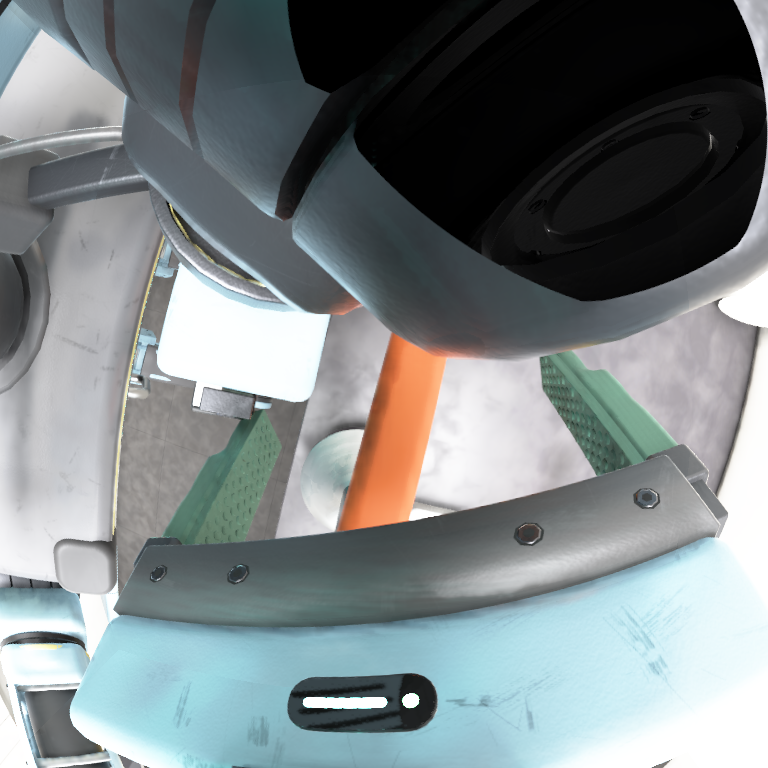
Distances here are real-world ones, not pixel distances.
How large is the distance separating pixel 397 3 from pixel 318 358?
0.104m

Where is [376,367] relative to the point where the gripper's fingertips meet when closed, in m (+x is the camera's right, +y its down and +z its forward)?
(-0.014, -0.022, 0.231)

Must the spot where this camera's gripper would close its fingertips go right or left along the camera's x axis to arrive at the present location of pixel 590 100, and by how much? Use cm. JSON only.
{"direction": "right", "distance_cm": 3.2}

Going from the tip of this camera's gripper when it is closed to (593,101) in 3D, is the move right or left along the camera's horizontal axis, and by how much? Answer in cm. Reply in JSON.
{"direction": "right", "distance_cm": 3.3}

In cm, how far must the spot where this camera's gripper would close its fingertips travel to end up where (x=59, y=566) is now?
23.3

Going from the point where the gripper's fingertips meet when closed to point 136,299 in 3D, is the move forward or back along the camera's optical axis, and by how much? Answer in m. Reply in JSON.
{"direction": "forward", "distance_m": 0.023}

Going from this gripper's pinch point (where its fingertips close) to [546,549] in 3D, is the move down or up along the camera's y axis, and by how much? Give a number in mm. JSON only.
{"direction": "down", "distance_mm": 18}

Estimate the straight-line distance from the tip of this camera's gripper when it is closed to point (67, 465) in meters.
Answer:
0.188

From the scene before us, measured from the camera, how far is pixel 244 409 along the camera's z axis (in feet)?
0.458

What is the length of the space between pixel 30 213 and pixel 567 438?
0.452 m

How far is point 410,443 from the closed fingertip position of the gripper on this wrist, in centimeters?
2.1

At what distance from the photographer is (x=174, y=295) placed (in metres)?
0.096

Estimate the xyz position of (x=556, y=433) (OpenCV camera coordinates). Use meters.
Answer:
(0.186, 0.053, 0.394)

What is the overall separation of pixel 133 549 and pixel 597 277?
1.819 meters

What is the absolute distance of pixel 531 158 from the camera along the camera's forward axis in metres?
0.064

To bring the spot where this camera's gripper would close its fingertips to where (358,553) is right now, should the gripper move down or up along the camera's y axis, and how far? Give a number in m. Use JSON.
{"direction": "down", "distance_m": 0.022}

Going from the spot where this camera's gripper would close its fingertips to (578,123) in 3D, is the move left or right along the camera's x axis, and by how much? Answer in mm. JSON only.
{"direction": "right", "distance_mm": 30}

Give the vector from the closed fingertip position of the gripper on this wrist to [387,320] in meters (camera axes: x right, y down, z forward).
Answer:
(-0.007, -0.011, -0.120)

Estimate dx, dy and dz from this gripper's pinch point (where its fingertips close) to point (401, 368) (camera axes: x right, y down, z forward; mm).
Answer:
(1, -13, 18)

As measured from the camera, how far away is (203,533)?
97 mm
